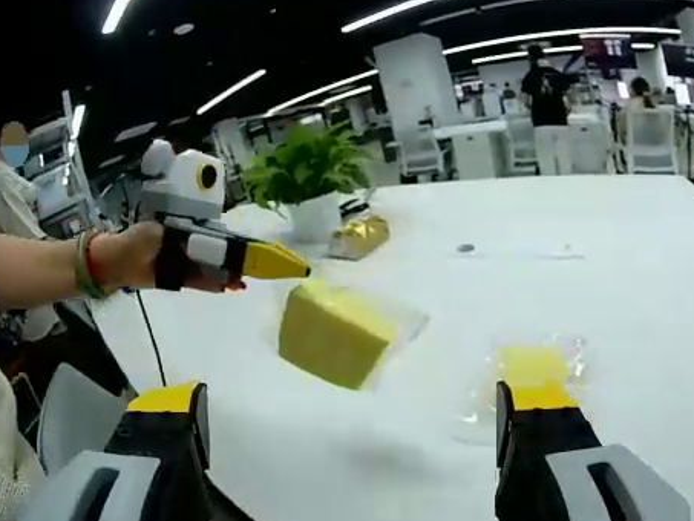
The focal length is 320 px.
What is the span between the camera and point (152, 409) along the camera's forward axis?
8.2 centimetres

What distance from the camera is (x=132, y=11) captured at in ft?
6.412

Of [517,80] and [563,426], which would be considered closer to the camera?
[563,426]

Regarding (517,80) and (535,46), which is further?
(517,80)

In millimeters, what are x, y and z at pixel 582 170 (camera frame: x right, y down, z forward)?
(2163, -795, 2306)

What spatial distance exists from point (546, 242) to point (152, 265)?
65.8 cm

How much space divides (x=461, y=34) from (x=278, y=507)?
6.257m

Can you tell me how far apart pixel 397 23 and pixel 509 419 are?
6020 millimetres

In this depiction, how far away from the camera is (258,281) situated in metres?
0.790

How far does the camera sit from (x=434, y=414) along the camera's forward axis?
0.311 meters

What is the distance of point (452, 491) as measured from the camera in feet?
0.727

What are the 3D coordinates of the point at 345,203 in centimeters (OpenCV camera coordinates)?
(-0.6, -21.6, 120.7)

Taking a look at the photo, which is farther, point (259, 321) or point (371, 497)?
point (259, 321)

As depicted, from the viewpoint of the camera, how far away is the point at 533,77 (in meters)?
2.101

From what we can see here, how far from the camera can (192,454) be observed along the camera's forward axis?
0.069m

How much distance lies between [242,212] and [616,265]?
1.764 metres

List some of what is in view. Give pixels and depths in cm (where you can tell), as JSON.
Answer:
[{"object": "potted plant", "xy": [308, 183], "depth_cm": 85.1}, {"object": "bagged yellow block", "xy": [334, 331], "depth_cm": 22.9}, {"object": "white table", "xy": [656, 327]}]

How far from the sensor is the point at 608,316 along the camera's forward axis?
33.0 centimetres
